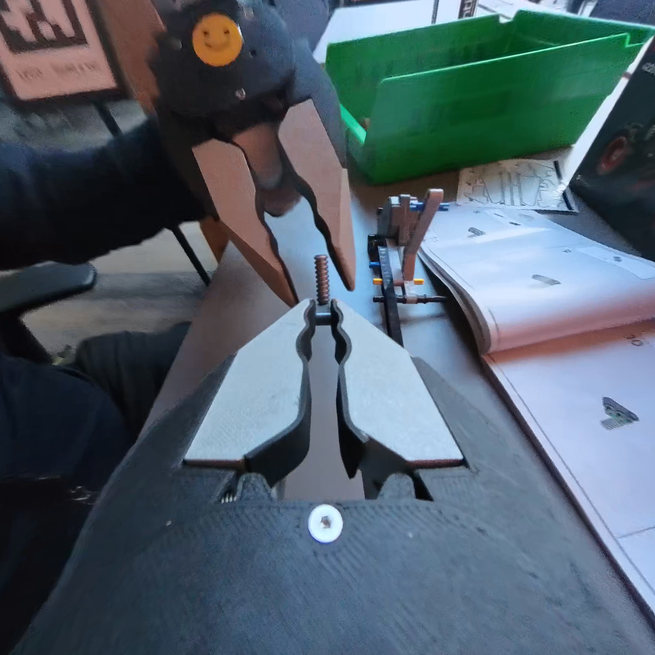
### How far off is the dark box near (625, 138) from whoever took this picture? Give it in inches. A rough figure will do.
Approx. 10 inches

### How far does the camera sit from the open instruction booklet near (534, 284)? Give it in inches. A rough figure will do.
Approx. 8 inches

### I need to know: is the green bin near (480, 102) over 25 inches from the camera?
No

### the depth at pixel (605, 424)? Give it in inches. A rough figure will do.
Approx. 6 inches

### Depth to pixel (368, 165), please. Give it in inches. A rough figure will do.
Approx. 13 inches

